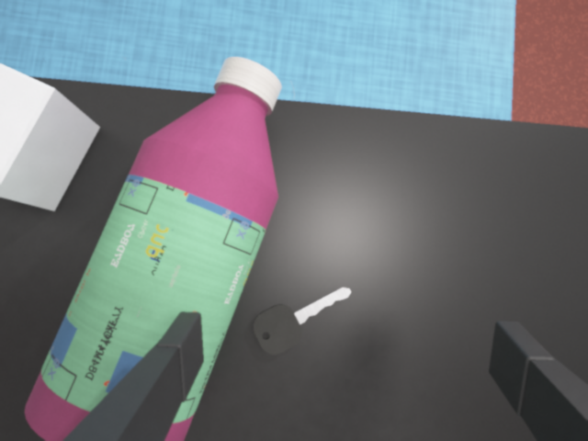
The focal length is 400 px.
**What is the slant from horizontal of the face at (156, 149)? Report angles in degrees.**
35

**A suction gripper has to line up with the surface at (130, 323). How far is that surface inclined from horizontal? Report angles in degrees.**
2

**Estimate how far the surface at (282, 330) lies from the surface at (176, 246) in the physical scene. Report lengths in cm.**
8.6

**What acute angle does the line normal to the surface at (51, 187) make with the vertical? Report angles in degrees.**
90

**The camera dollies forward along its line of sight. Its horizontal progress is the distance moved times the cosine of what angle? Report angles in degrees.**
82

